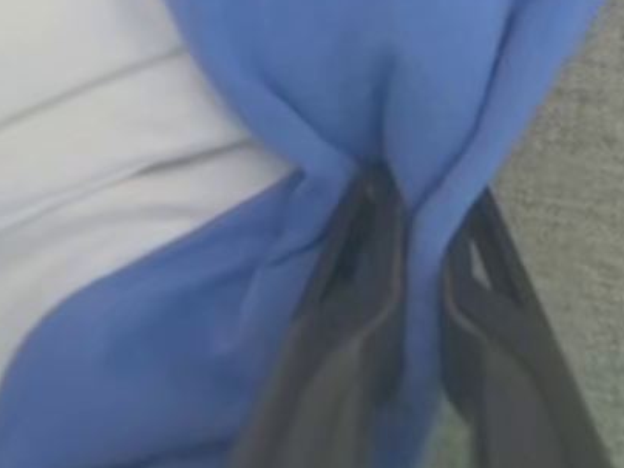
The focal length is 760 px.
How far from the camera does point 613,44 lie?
11.0cm

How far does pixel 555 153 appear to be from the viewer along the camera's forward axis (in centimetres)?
11.0

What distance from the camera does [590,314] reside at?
4.24 inches

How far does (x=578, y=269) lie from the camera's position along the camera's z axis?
0.109 metres
